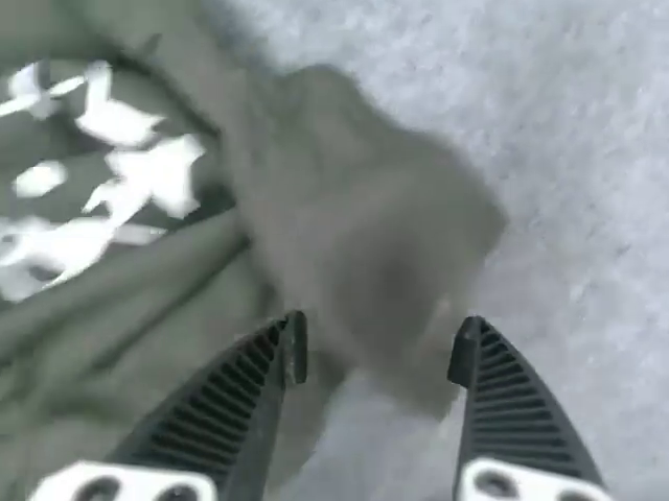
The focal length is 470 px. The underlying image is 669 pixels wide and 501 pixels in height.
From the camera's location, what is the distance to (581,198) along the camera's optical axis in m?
0.228

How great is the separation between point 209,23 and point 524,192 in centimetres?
15.3

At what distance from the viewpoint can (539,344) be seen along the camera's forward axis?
23.8cm

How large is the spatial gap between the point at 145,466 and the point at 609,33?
0.248 m

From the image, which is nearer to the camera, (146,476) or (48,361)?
(146,476)

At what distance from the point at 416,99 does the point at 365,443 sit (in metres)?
0.160

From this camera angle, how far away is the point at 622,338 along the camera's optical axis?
248 mm

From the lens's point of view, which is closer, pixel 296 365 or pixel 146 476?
pixel 146 476

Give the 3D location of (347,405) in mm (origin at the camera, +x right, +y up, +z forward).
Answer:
(1, -72, 220)

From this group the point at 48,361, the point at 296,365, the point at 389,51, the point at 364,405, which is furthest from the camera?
the point at 364,405

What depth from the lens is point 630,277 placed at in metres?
0.243

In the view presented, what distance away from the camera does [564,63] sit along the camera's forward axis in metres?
0.214

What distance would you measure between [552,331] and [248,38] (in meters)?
0.195

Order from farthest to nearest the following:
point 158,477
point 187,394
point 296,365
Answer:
1. point 296,365
2. point 187,394
3. point 158,477

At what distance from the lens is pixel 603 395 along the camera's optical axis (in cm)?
25.3

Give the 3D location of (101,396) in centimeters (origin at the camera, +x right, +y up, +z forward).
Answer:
(-8.8, -5.3, 17.2)

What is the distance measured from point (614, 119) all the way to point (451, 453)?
181 mm

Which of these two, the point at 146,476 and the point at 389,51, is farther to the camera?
the point at 389,51

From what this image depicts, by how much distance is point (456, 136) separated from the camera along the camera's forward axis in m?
0.208

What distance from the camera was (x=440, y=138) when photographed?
0.207 metres

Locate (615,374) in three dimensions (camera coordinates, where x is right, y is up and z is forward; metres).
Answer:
(0.144, -0.066, 0.252)

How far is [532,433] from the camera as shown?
8.6cm

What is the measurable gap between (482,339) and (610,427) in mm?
196
